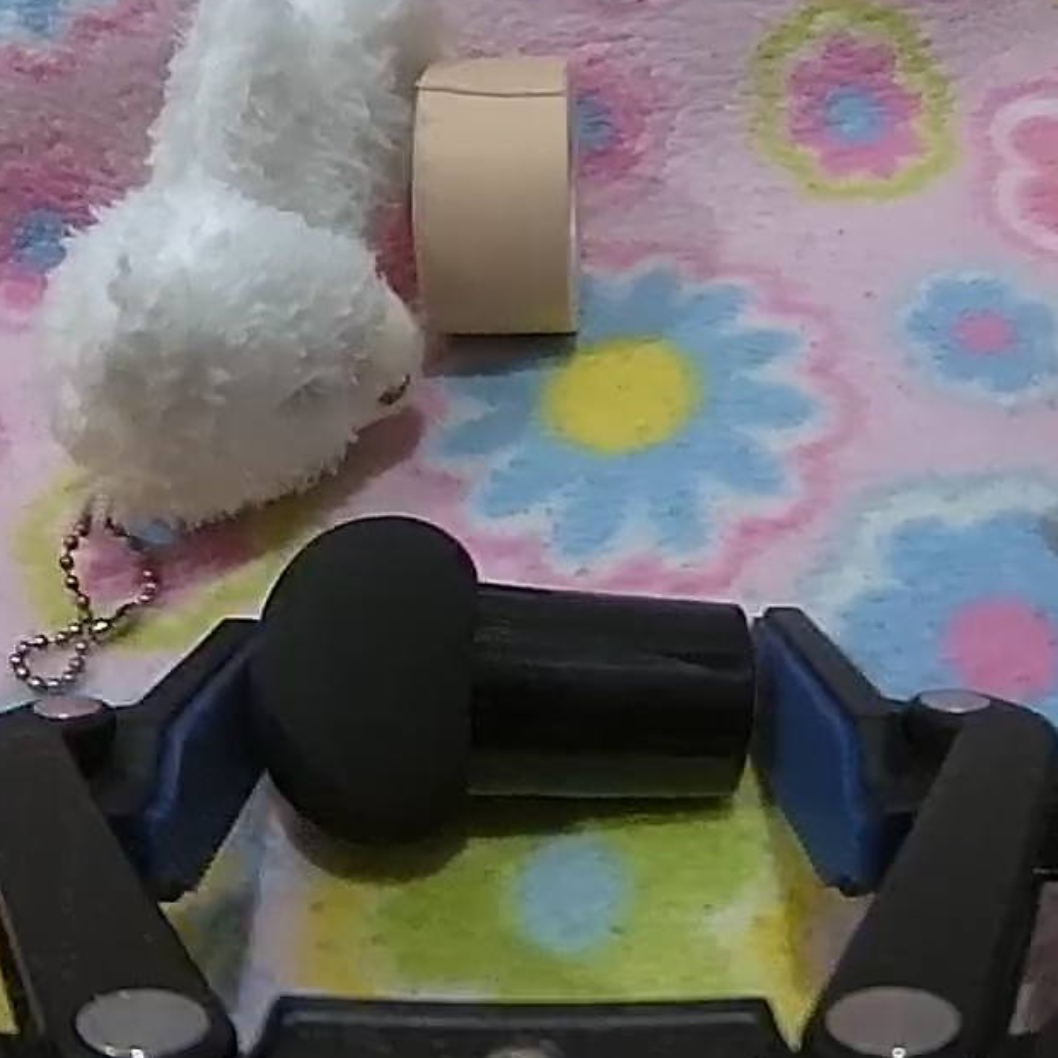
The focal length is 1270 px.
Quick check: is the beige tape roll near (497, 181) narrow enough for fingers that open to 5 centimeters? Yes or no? Yes.
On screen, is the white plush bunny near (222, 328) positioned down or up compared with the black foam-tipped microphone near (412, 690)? Up.
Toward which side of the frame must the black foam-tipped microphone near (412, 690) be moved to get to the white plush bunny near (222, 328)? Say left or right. Left.
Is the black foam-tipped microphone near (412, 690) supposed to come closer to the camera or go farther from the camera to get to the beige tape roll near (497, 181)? Farther.
